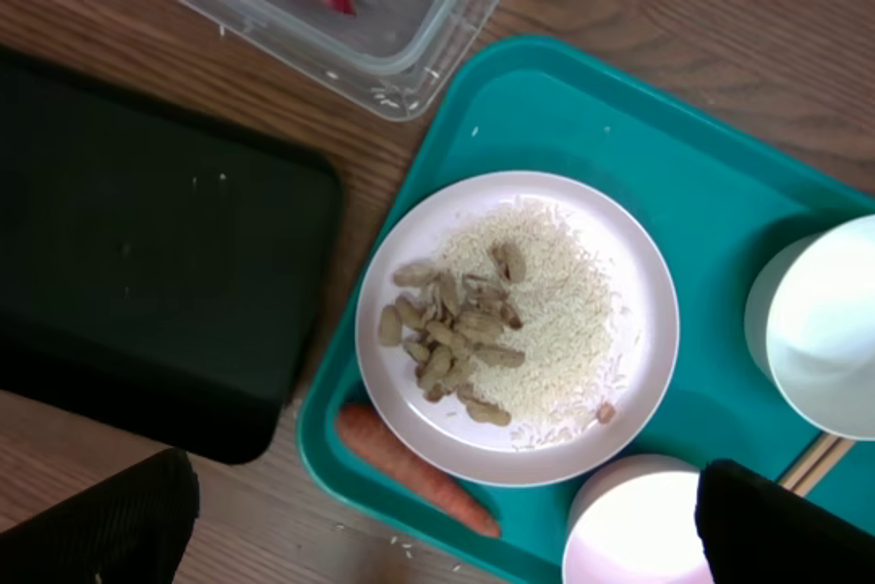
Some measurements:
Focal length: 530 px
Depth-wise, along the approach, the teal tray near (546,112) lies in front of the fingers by 250 mm.
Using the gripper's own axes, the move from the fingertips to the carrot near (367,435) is 48 mm left, 140 mm down and 172 mm forward.
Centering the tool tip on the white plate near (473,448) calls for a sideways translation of 16 mm right.
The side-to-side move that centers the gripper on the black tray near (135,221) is 192 mm left.
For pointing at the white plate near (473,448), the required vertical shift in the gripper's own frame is down.
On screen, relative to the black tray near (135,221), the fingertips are lower.
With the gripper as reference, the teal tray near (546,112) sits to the right.
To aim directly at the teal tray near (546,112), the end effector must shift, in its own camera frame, up.
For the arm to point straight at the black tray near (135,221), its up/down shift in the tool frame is 30 mm down.
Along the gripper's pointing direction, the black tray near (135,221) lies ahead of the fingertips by 237 mm.
